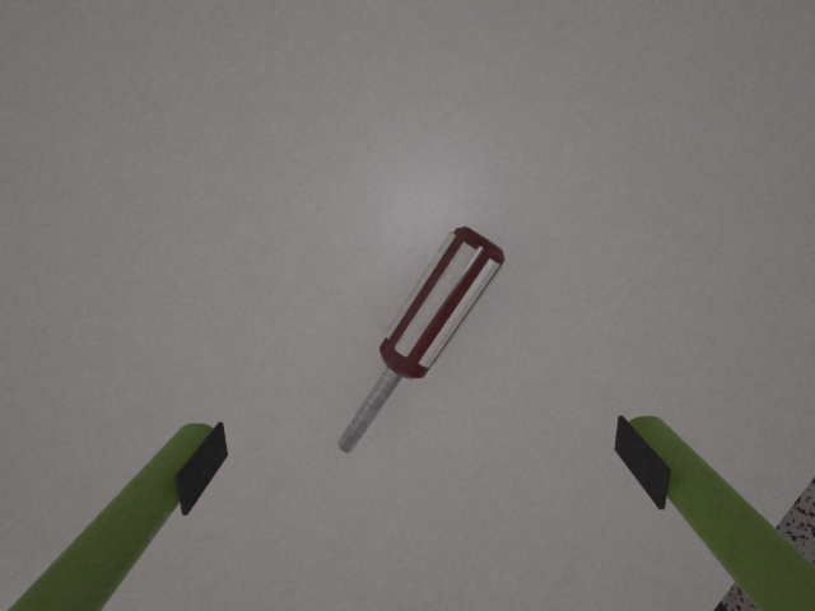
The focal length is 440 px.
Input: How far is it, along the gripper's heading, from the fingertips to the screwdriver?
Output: roughly 0.07 metres
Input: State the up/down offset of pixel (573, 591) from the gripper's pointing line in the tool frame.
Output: down 0.15 metres
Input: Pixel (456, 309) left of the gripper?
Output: no
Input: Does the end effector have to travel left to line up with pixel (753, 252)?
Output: no
